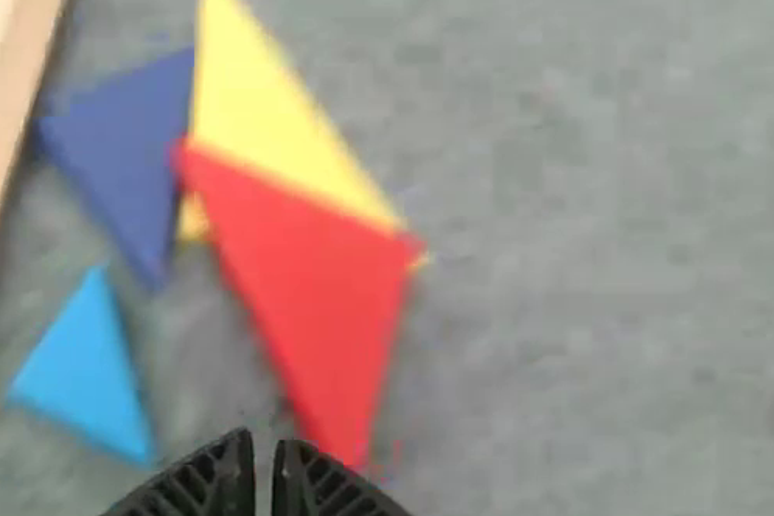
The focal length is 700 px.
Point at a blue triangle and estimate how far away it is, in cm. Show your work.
Pixel: (112, 139)
Edges: (45, 153), (172, 167)
Size in pixels = sqrt((172 - 45)**2 + (167 - 153)**2) = 128 px
Real size ~ 3.0 cm
Distance = focal length * real size / size in pixels = 700 * 3.0 / 128 = 16.4 cm
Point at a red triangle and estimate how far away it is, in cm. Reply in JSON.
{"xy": [319, 277], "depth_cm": 17.7}
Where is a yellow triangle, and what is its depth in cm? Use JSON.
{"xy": [254, 111], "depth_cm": 18.4}
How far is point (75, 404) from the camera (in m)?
0.15
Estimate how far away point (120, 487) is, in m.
0.16
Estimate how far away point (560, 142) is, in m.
0.23
